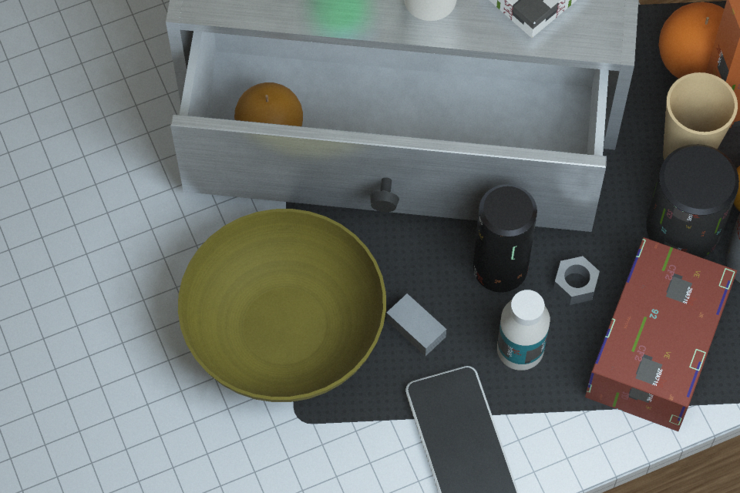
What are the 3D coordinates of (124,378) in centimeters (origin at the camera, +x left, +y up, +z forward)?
(23.2, -12.5, 190.4)

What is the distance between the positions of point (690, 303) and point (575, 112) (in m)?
0.252

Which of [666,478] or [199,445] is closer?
[199,445]

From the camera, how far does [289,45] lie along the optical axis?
2010 mm

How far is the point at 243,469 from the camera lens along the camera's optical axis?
1.866 meters

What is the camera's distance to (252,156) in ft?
6.189

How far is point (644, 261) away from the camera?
74.00 inches

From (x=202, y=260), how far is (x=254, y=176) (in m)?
0.096

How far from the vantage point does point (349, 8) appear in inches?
74.12

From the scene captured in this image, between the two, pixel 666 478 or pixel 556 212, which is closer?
pixel 556 212

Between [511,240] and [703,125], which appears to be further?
[703,125]

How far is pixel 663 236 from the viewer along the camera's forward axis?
192.3 centimetres

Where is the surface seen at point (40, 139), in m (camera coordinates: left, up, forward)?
(0.330, 0.107, 2.013)

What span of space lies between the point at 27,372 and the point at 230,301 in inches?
8.03

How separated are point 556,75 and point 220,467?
51.5 cm

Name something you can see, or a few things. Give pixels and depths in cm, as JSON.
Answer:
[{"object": "box", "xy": [660, 333], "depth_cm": 184.9}, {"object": "cup", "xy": [698, 112], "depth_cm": 197.1}]

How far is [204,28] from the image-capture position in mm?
1880

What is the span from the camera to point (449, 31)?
6.141 ft
